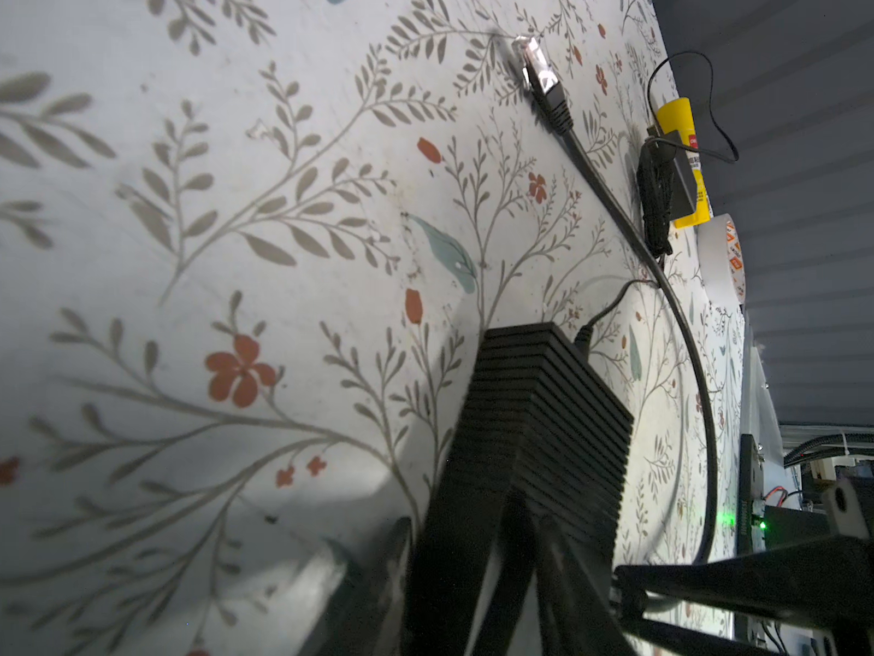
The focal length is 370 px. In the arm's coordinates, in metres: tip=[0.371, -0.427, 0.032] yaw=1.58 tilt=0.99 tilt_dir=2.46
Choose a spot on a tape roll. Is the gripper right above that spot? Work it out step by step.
Tape roll: pixel (722, 256)
Where the gripper would land: (470, 541)
Gap right in the picture ≈ 0.339 m
Gap up in the picture ≈ 0.173 m
Picture right, in the arm's axes = (cos(yaw), sin(yaw)) = (cos(1.58), sin(1.58)) = (-0.009, 1.000)
Picture up, in the arm's axes = (-sin(yaw), cos(yaw)) = (-1.000, -0.009)
Move = gap right * picture right + gap up * picture up = 0.339 * (-0.009, 1.000) + 0.173 * (-1.000, -0.009) = (-0.176, 0.337) m
Target = tip + move = (0.371, -0.427) + (-0.176, 0.337) = (0.195, -0.090) m
Distance to move = sqrt((-0.176)^2 + 0.337^2) = 0.380 m
Lined up (within 0.02 m)? 0.380 >= 0.02, so no
